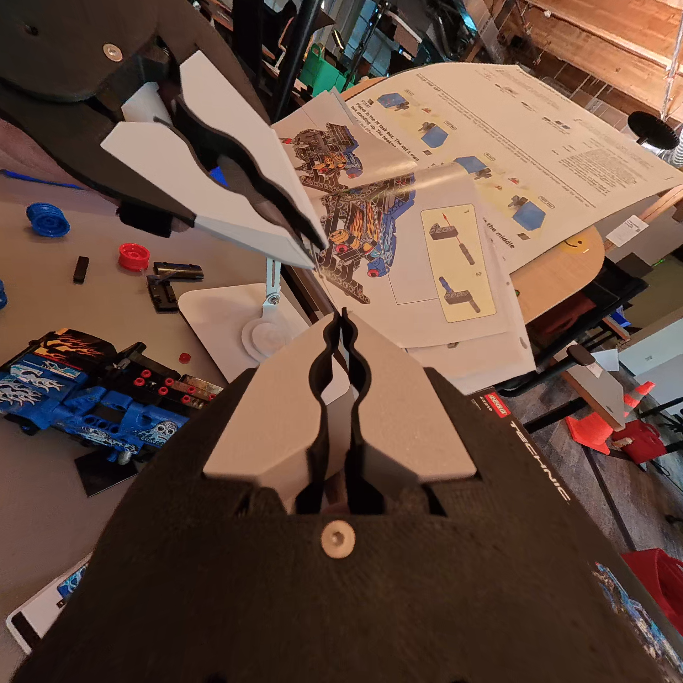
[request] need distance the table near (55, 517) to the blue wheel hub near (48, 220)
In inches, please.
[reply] About 12.5in.
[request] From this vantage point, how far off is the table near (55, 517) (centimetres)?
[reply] The table near (55, 517) sits about 19.9cm away.
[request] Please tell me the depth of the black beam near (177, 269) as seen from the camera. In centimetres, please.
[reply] Maybe 38.6cm.
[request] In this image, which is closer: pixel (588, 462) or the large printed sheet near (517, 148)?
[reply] The nearer one is the large printed sheet near (517, 148).
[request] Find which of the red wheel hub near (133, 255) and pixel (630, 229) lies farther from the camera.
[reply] Pixel (630, 229) is more distant.
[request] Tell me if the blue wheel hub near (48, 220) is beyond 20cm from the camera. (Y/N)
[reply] Y
